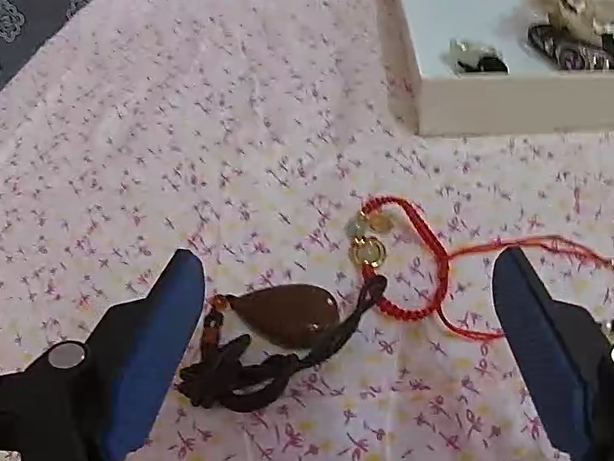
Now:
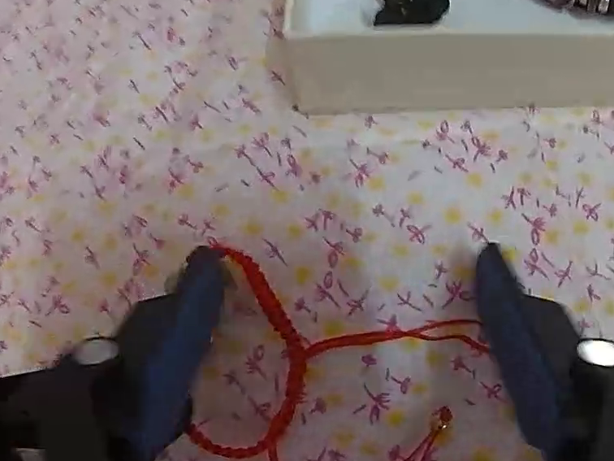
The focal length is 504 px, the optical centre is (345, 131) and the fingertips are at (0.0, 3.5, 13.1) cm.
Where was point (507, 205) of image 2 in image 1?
[556, 180]
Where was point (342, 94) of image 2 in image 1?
[450, 121]
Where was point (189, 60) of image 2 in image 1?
[333, 108]
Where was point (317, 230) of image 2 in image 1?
[443, 196]
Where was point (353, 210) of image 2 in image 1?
[464, 183]
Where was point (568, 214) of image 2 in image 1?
[594, 184]
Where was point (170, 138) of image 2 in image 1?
[334, 150]
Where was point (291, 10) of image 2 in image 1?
[420, 68]
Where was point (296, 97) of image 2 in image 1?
[417, 126]
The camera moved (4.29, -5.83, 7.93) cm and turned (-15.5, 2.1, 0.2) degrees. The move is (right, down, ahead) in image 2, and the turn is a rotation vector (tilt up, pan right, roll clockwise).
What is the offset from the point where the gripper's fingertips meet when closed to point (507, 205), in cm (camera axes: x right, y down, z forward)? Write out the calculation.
In image 1: (556, 180)
Lens distortion: large, but it mostly cancels out here
Corrected for the turn = (556, 180) rotated by (15.5, -2.1, -0.2) degrees = (537, 42)
Disparity in y = 42 - 205 = -163 px
Pixels from centre = 42 - 131 = -89 px
Depth = (focal length × move down - pixels from centre × move ahead) / disparity = (504 × (-5.83) - (-89) × 7.93) / (-163) = (-2938.32 - (-705.77)) / (-163) = -2232.55 / (-163) = 13.7 cm
Right of the camera ≈ 4.6 cm
Down from the camera ≈ 2.1 cm
Offset = (right, down, depth) - fingertips = (4.6, 2.1, 13.7) - (0.0, 3.5, 13.1) = (4.6, -1.4, 0.6) cm
Between the fingers? maybe
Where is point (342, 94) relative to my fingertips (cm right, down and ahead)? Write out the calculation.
In image 1: (450, 121)
Lens distortion: small
Corrected for the turn = (450, 121) rotated by (15.5, -2.1, -0.2) degrees = (435, -19)
Disparity in y = -19 - 94 = -113 px
Pixels from centre = -19 - 131 = -150 px
Depth = (focal length × move down - pixels from centre × move ahead) / disparity = (504 × (-5.83) - (-150) × 7.93) / (-113) = (-2938.32 - (-1189.5)) / (-113) = -1748.82 / (-113) = 15.5 cm
Right of the camera = (x - centre x) × depth / focal length = (342 - 345) × 15.5 / 504 = -0.1 cm
Down from the camera = (y - centre y) × depth / focal length = (94 - 131) × 15.5 / 504 = -1.1 cm
Offset = (right, down, depth) - fingertips = (-0.1, -1.1, 15.5) - (0.0, 3.5, 13.1) = (-0.1, -4.6, 2.4) cm
Between the fingers? no
